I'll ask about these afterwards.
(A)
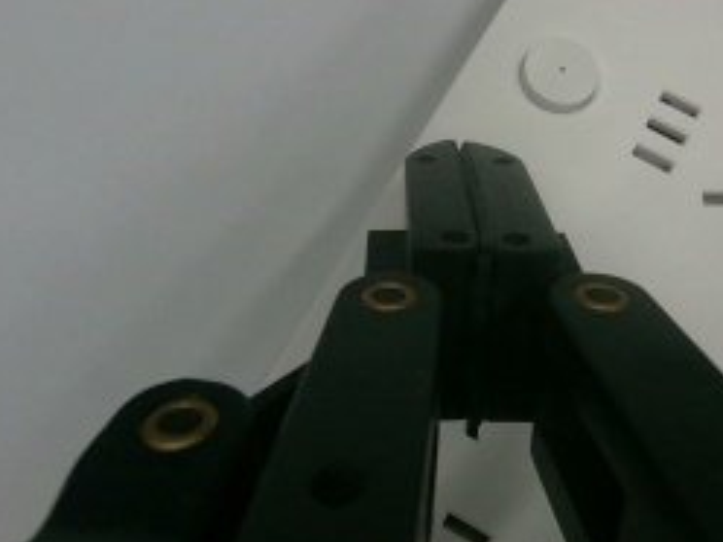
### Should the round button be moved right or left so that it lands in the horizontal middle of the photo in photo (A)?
left

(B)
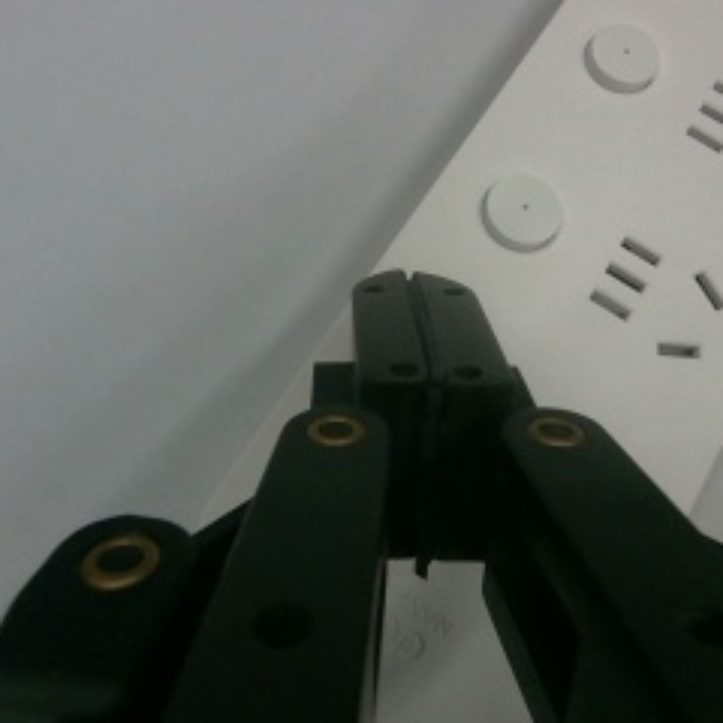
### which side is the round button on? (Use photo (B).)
right

